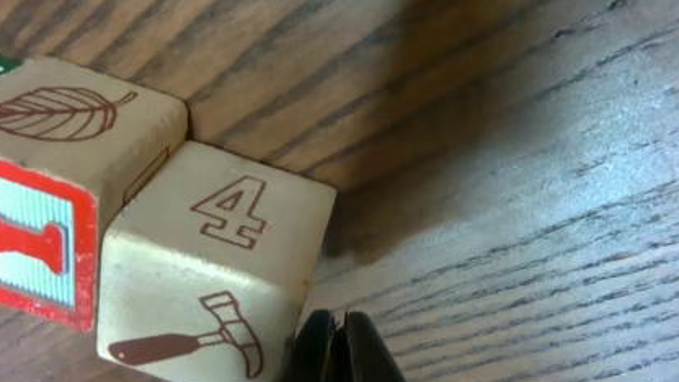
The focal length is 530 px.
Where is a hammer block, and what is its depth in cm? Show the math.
Pixel: (216, 235)
Endpoints: (167, 378), (242, 159)
Size in pixels = sqrt((242 - 167)^2 + (378 - 159)^2) = 231 px
True size: about 3.8 cm
Distance from the camera = focal length * true size / size in pixels = 530 * 3.8 / 231 = 8.7 cm
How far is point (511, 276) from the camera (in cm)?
10.3
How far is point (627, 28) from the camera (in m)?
0.08
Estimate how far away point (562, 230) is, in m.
0.10
